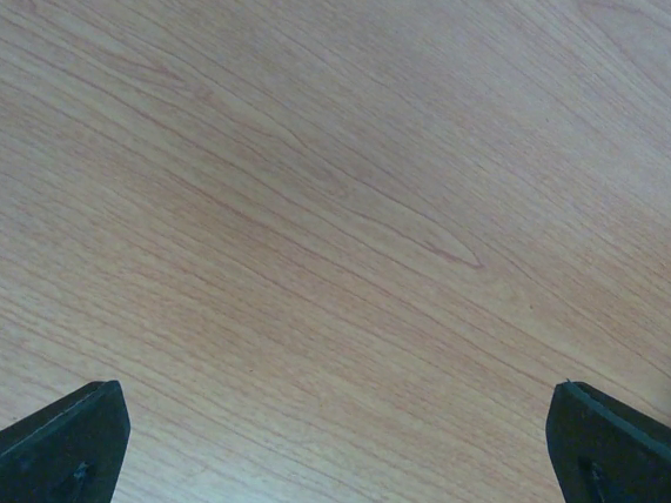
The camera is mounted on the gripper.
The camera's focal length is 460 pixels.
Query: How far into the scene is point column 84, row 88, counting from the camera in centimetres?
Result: ~18.3 cm
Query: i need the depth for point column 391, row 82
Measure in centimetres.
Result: ~22.0 cm
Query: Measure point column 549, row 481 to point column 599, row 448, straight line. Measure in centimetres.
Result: ~17.3 cm
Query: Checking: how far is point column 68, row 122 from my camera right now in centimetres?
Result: ~18.0 cm
